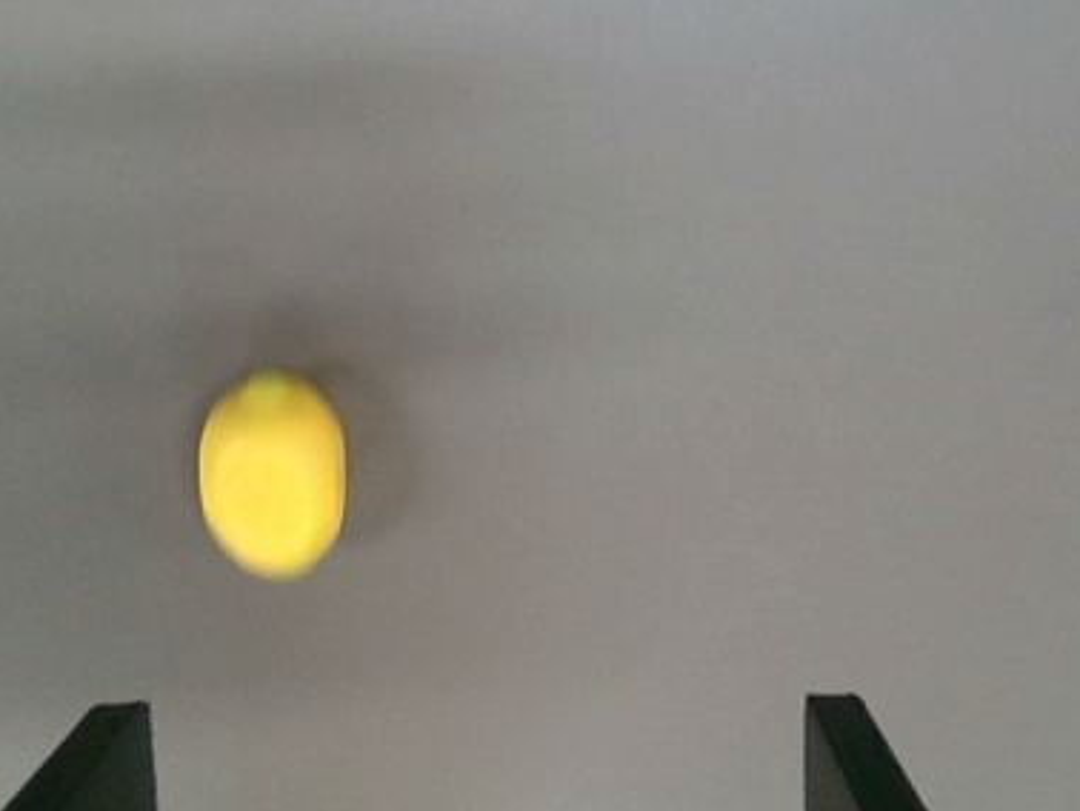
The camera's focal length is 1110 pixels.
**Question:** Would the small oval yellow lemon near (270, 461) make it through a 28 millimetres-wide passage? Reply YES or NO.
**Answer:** NO

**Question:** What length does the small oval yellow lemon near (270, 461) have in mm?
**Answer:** 87 millimetres

